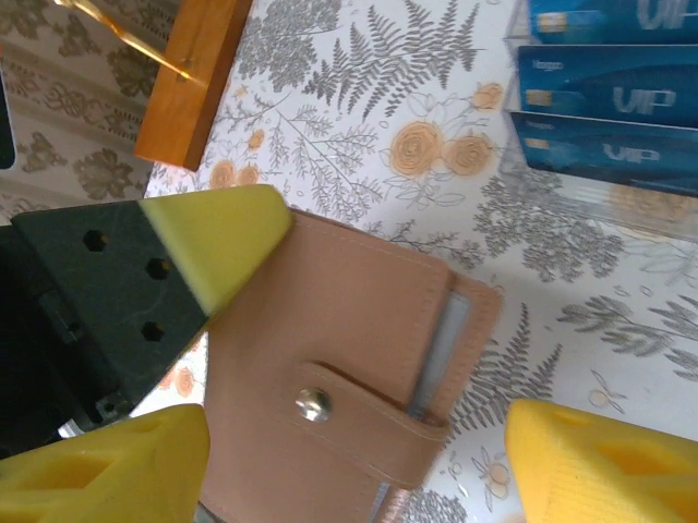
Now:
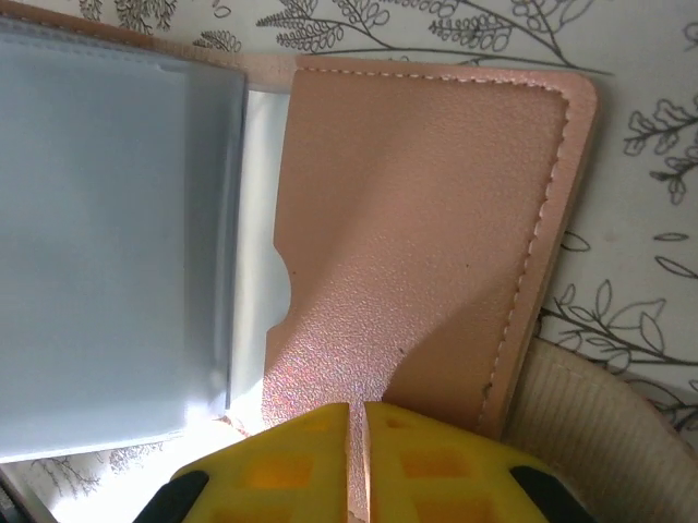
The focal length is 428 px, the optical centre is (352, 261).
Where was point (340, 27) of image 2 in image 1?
out of view
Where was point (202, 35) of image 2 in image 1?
[601, 297]
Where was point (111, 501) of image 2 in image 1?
out of view
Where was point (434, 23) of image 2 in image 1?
out of view
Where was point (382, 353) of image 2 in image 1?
out of view
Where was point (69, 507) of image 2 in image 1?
out of view
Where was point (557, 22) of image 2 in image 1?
out of view
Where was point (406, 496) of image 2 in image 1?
on the gripper
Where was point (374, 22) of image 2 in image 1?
out of view
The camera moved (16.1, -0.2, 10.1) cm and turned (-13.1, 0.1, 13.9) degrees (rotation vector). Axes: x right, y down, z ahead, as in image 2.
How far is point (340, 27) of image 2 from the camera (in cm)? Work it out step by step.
Match in image 1: out of view, so can't triangulate
Depth ≈ 8.7 cm
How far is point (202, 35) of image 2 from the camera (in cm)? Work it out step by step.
Match in image 1: (601, 297)
Lens distortion: small
With the camera's turn undone = (601, 297) rotated by (13.1, -0.1, -13.9) degrees = (595, 137)
Shift in x = 595 - 202 = 393 px
Pixels from centre = 595 - 352 = 243 px
Depth = (focal length × move right - pixels from centre × move ahead) / shift = (428 × 16.1 - 243 × 10.1) / 393 = (6890.8 - 2454.3) / 393 = 4436.5 / 393 = 11.3 cm
